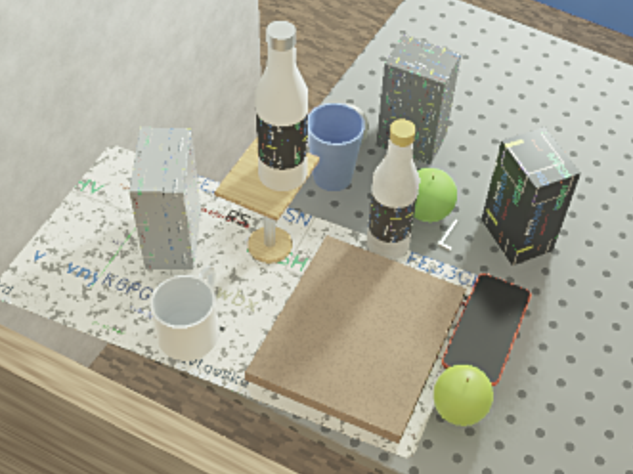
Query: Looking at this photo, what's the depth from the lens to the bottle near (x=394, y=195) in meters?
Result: 1.18 meters
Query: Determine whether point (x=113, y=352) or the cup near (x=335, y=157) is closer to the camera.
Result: the cup near (x=335, y=157)
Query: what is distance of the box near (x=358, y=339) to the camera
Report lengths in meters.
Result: 1.19 meters
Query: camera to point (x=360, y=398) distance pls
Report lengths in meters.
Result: 1.14 meters
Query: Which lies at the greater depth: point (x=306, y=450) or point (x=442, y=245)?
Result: point (x=306, y=450)
